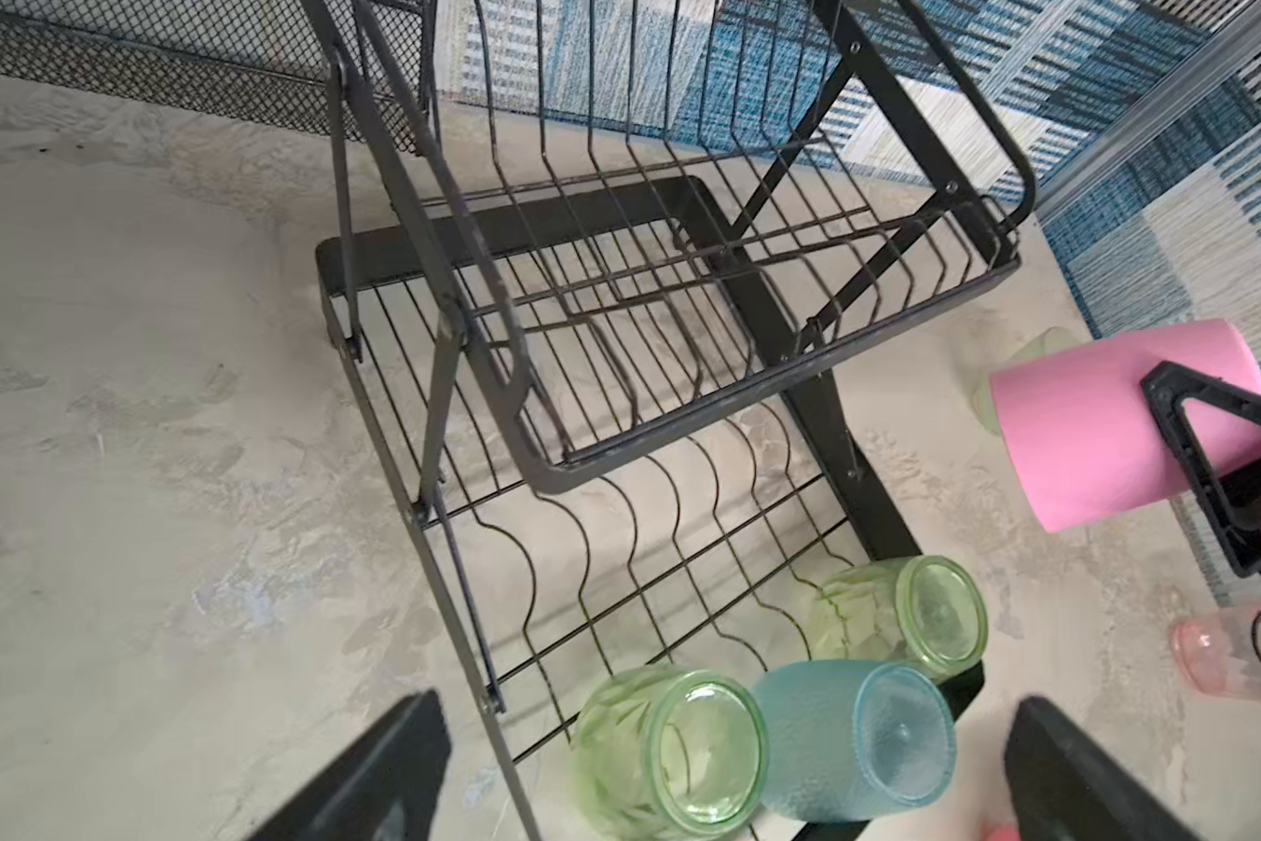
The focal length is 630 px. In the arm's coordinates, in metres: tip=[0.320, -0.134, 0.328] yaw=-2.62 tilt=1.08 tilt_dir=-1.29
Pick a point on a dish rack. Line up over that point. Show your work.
Dish rack: pixel (682, 510)
Spot straight below the gripper: (477, 780)
Offset right in the picture ≈ 0.102 m
Offset up in the picture ≈ 0.147 m
Picture right, in the arm's axes = (cos(yaw), sin(yaw)) = (cos(-2.62), sin(-2.62)) = (-0.867, -0.498)
Picture up, in the arm's axes = (-sin(yaw), cos(yaw)) = (0.498, -0.867)
Move = offset right × picture right + offset up × picture up = 0.102 × (-0.867, -0.498) + 0.147 × (0.498, -0.867) = (-0.015, -0.178) m
Goal = tip + move = (0.320, -0.134) + (-0.015, -0.178) = (0.305, -0.312) m
Length of the move = √((-0.015)² + (-0.178)²) = 0.179 m
Lined up before moving (within 0.02 m)? 0.179 ≥ 0.02, so no
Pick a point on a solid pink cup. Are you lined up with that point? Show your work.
Solid pink cup: pixel (1092, 459)
Spot straight below the gripper: (477, 780)
Offset right in the picture ≈ 0.223 m
Offset up in the picture ≈ 0.113 m
Picture right, in the arm's axes = (cos(yaw), sin(yaw)) = (cos(-2.62), sin(-2.62)) = (-0.867, -0.498)
Picture up, in the arm's axes = (-sin(yaw), cos(yaw)) = (0.498, -0.867)
Move = offset right × picture right + offset up × picture up = 0.223 × (-0.867, -0.498) + 0.113 × (0.498, -0.867) = (-0.137, -0.209) m
Goal = tip + move = (0.320, -0.134) + (-0.137, -0.209) = (0.183, -0.343) m
Length of the move = √((-0.137)² + (-0.209)²) = 0.250 m
Lined up (within 0.02 m)? 0.250 ≥ 0.02, so no
